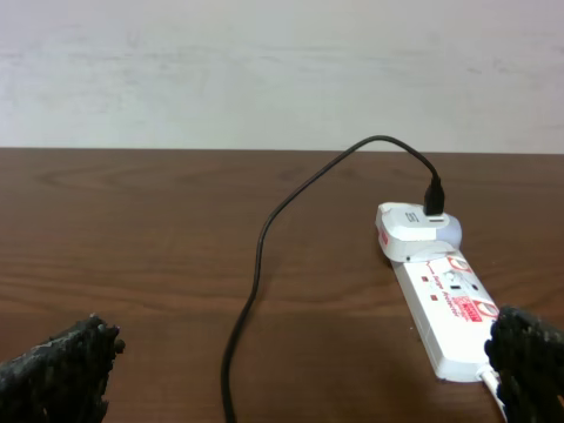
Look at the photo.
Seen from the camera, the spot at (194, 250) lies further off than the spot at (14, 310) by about 2.8 in.
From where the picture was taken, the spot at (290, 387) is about 10.4 in away.
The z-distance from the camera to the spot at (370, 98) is 22.6 in.
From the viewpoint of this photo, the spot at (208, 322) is 12.3 in away.
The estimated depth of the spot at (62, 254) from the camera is 15.3 in.
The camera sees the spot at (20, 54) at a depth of 21.4 in.
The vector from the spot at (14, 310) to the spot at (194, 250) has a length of 6.2 in.
